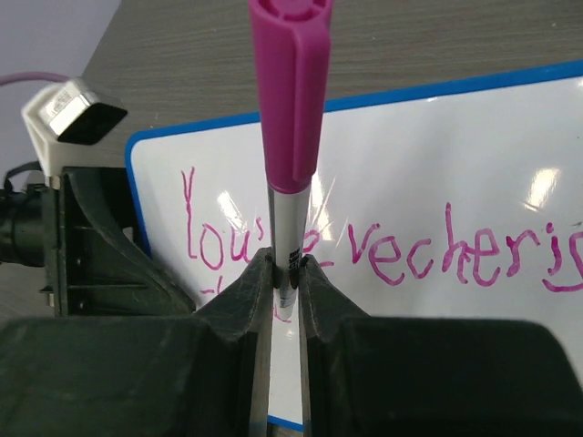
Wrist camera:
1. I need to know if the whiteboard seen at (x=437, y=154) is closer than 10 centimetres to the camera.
nope
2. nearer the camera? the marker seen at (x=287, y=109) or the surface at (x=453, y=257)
the marker seen at (x=287, y=109)
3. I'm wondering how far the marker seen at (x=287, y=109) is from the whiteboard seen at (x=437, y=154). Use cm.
12.4 centimetres
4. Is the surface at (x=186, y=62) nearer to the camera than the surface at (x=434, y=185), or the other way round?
the surface at (x=434, y=185)
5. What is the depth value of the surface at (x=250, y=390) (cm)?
6.1 centimetres
